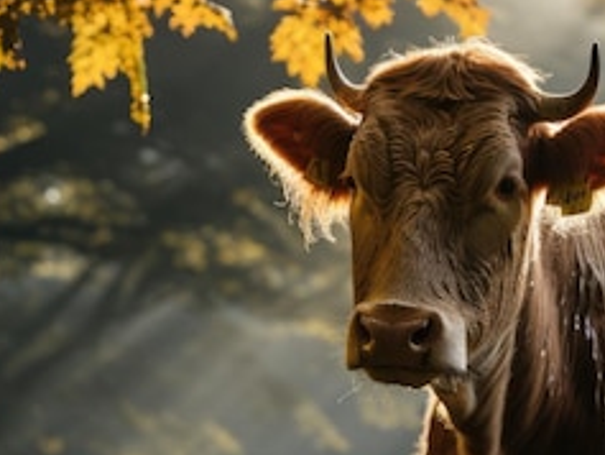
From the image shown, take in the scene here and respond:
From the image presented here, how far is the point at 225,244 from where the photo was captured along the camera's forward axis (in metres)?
20.7

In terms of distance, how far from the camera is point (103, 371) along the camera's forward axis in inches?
1309

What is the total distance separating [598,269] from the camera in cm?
439

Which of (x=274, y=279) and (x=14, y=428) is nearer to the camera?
(x=274, y=279)

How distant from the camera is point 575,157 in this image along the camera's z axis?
13.6ft

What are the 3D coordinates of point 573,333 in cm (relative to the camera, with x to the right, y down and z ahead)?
(78, 30, 422)

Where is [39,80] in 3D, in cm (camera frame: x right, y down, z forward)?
(-325, -181, 1902)

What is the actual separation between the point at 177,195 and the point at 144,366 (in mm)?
16114

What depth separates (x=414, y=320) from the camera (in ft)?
11.5

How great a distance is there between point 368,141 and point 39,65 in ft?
51.1

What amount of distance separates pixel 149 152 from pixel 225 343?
576 inches

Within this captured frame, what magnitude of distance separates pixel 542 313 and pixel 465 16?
2.35 m

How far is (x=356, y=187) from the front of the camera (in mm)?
4064

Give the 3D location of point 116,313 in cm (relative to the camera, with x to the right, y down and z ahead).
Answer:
(-296, 138, 2400)

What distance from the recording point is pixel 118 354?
3555cm

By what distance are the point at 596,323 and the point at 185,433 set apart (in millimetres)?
29719

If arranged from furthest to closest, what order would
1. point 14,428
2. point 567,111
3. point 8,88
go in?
point 14,428
point 8,88
point 567,111

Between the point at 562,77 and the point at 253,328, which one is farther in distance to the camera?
the point at 253,328

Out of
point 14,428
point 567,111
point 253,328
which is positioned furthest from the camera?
point 253,328

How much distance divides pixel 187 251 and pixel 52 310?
6.47 m

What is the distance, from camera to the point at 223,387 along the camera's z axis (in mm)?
41877

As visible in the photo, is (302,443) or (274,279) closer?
(274,279)

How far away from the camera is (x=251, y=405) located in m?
35.3
